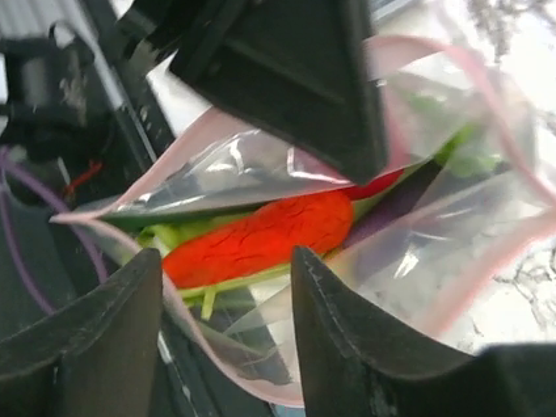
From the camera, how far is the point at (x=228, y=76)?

The camera is 181mm from the point at (x=228, y=76).

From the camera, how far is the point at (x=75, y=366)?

The camera is 69mm from the point at (x=75, y=366).

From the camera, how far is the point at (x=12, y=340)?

The camera is 82mm from the point at (x=12, y=340).

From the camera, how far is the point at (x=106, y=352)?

The camera is 83mm from the point at (x=106, y=352).

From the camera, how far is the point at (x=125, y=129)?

The camera is 505mm from the point at (x=125, y=129).

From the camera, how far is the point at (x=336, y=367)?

The camera is 65mm from the point at (x=336, y=367).

